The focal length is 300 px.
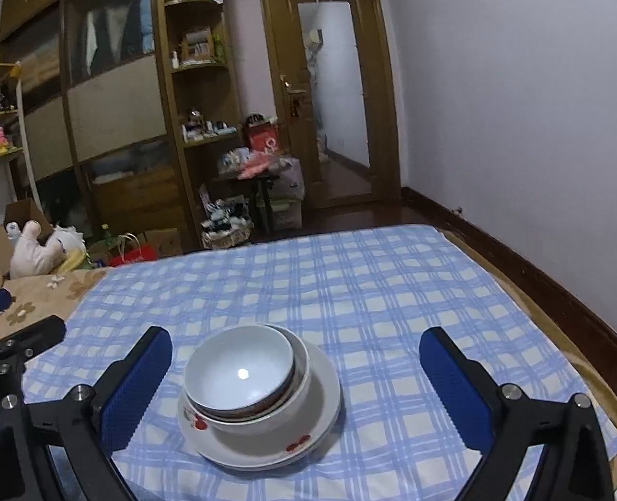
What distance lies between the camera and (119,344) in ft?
1.361

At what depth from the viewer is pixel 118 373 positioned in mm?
70

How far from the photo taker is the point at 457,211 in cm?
165.0

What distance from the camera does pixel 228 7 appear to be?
5.074ft

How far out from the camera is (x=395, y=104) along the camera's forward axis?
6.703ft

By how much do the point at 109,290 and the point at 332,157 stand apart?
194.8cm

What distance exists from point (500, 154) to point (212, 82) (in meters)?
1.626

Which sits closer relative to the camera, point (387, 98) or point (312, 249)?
point (312, 249)

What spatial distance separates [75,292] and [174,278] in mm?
323

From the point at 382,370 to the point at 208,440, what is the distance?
218mm

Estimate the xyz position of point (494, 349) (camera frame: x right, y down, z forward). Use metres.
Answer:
(0.250, 0.133, 0.323)

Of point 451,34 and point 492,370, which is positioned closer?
point 492,370

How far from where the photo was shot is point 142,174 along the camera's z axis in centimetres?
150.7

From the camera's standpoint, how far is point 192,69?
4.309 feet

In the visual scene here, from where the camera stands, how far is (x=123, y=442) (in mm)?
59

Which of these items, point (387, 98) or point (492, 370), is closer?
point (492, 370)

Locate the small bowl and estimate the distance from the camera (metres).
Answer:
(235,371), 0.276 metres

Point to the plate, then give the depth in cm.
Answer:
(321,424), 26.2 cm

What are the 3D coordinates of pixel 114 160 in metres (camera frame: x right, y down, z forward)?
(-1.180, -0.544, 1.458)
